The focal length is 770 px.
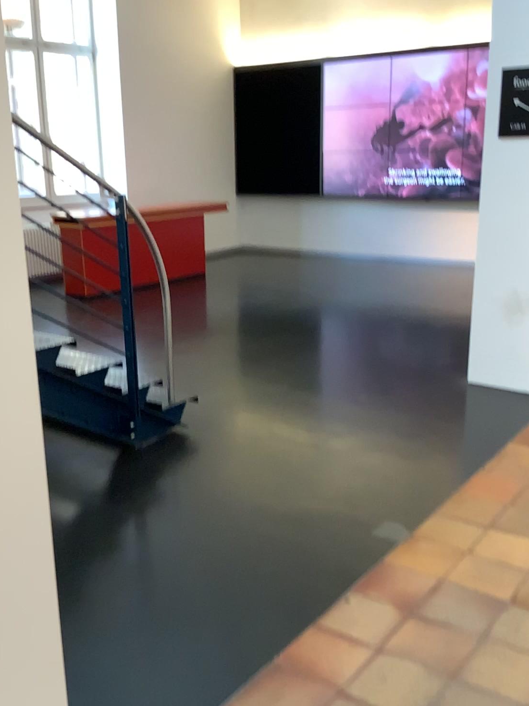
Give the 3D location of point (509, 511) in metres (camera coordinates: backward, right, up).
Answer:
(-3.40, 1.08, -0.70)

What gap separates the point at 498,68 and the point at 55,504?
3.56 m

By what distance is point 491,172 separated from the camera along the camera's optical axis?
189 inches

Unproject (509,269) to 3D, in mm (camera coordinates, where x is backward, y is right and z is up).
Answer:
(-4900, 1553, 527)

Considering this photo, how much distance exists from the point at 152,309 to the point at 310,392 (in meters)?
1.28

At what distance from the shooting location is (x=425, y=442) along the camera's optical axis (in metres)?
4.20

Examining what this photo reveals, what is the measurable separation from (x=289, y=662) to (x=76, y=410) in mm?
1881

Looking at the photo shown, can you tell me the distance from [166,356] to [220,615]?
193 centimetres

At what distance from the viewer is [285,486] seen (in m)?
3.65

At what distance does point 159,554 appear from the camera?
9.92 feet

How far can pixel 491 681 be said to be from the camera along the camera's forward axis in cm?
231

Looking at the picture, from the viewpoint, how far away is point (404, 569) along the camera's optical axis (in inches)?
115

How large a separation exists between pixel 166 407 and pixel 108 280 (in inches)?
33.4

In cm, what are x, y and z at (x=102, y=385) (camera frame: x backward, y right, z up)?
(-387, -82, -16)

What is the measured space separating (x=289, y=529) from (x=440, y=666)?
99cm

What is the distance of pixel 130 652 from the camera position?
2.45 meters

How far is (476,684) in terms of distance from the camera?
2.29 meters

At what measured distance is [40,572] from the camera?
1.59 m
